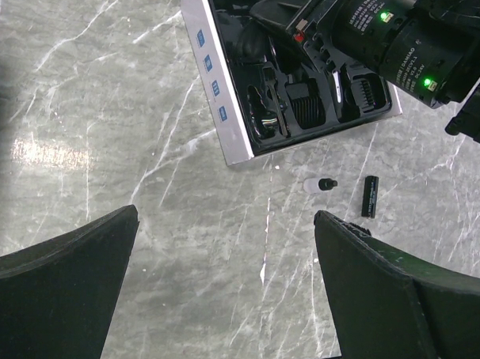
Q1. In the camera frame (x right, y down, z forward), what are the coordinates of the tiny bottle if the origin is placed at the point where the gripper's fingertips meet? Use millimetres.
A1. [114, -9, 282]

